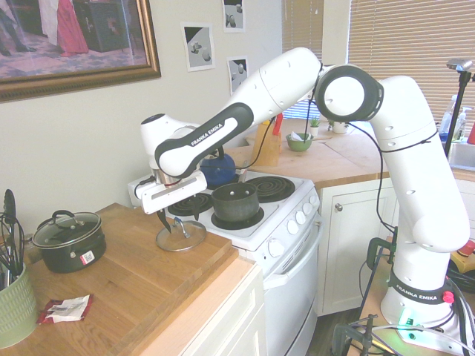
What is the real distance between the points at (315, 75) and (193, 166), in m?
0.33
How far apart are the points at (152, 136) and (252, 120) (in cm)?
27.3
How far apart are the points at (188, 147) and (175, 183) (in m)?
0.20
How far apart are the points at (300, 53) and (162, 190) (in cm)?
50.6
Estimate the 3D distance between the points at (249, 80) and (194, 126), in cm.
19.7
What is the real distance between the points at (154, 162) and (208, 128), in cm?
22.9
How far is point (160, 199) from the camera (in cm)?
83.5
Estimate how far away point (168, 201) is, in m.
0.85
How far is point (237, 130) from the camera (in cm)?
63.2
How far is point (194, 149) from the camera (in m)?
0.66
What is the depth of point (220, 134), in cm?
63.8
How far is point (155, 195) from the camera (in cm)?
82.6
